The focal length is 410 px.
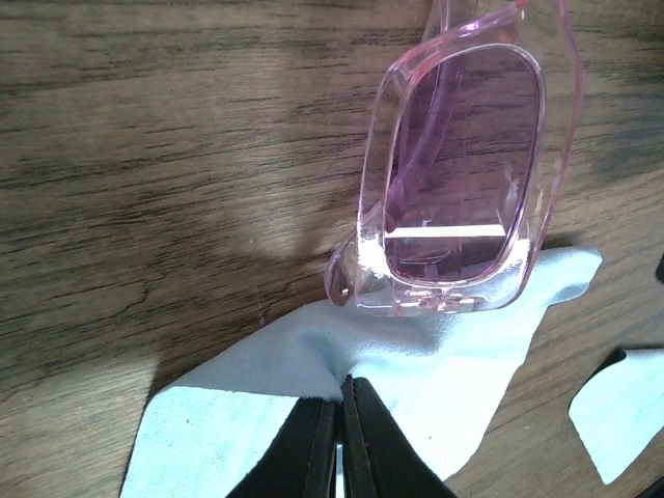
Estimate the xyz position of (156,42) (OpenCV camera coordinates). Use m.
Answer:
(-0.032, -0.038, 0.073)

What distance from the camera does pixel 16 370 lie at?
0.269 feet

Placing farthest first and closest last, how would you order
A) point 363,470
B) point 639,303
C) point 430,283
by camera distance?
point 639,303 → point 430,283 → point 363,470

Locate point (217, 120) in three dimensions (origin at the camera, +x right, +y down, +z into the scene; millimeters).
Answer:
(-24, -27, 82)

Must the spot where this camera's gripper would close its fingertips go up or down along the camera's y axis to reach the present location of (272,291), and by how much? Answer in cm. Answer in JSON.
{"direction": "up", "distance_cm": 2.5}

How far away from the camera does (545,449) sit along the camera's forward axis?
0.215 metres

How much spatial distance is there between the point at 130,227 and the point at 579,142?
5.45 inches

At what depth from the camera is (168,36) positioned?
0.073 meters

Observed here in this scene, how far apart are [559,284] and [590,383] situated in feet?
0.310

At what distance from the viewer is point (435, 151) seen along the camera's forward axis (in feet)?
0.357

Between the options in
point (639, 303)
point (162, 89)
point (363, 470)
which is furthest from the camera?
point (639, 303)

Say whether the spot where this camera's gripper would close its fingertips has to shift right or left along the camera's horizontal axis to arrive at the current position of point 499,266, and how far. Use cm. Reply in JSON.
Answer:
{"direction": "right", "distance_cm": 4.0}

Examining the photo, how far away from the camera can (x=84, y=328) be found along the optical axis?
8.5 centimetres

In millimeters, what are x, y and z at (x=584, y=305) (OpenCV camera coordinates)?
(109, 23, 177)

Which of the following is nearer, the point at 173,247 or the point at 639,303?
the point at 173,247

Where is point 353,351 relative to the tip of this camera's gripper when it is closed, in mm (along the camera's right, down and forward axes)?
(4, -8, 15)

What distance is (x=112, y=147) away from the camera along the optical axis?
7.6 cm

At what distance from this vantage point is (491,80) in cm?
11.0

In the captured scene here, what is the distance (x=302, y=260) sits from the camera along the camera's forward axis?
0.103m

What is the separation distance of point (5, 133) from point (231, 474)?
0.101 metres

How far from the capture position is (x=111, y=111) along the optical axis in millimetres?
73

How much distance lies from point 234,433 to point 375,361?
44mm

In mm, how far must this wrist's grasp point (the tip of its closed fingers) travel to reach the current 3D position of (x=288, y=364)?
15

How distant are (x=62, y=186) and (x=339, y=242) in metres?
0.061

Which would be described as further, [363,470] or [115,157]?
[115,157]

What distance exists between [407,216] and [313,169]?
25 millimetres
